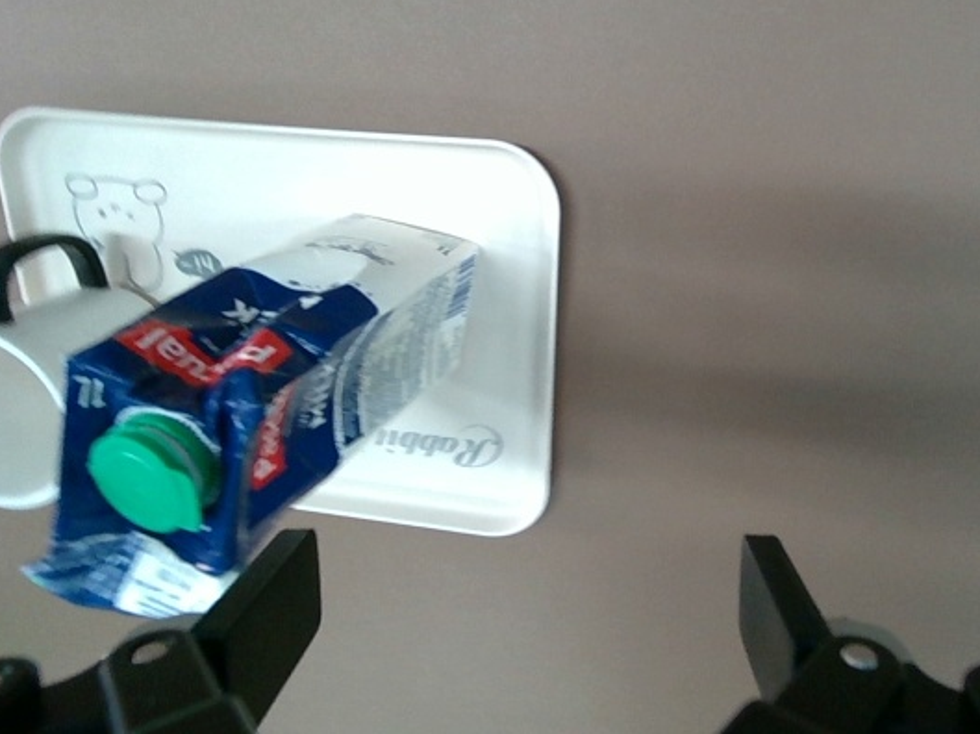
Operator: the green cap how wide
Roughly is fine.
Robot: about 33 mm
Operator: From this vantage point, how far off is the black loop handle? Roughly is fine.
Robot: about 373 mm
